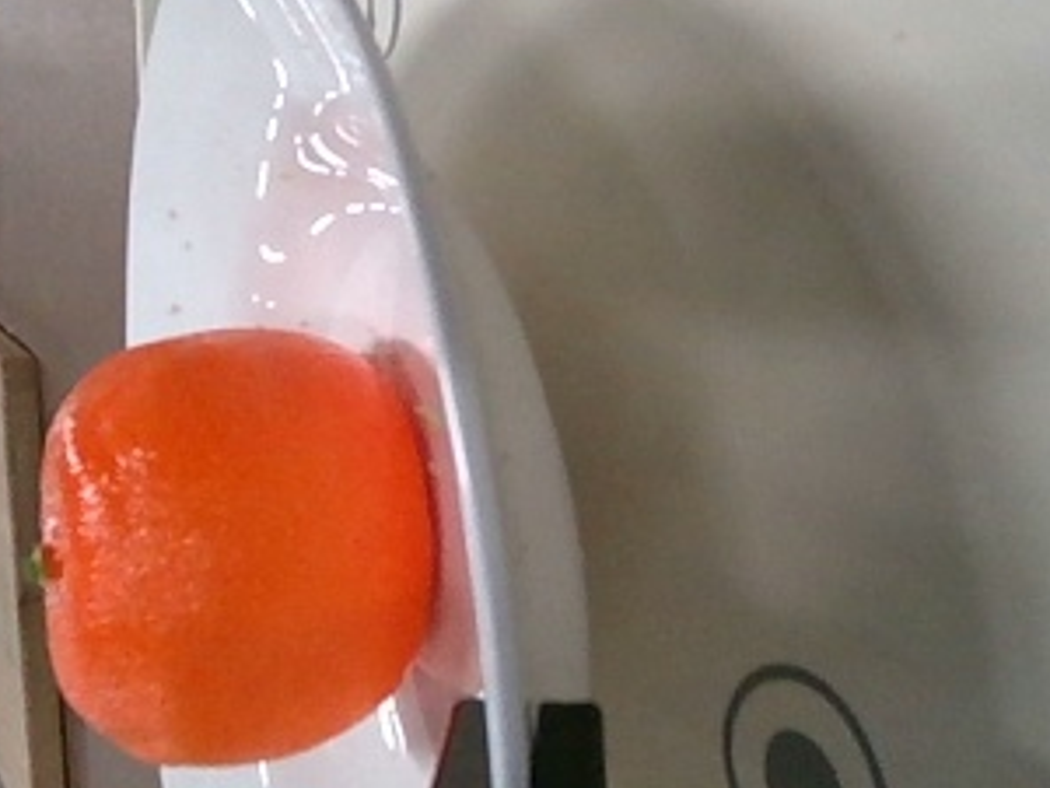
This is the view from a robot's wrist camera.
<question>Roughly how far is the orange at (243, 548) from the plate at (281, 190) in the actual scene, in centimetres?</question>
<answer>8.4cm.</answer>
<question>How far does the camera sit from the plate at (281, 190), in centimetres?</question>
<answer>25.4cm.</answer>
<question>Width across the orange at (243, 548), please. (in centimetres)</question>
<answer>5.7cm.</answer>
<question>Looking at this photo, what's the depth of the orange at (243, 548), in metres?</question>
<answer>0.192m.</answer>
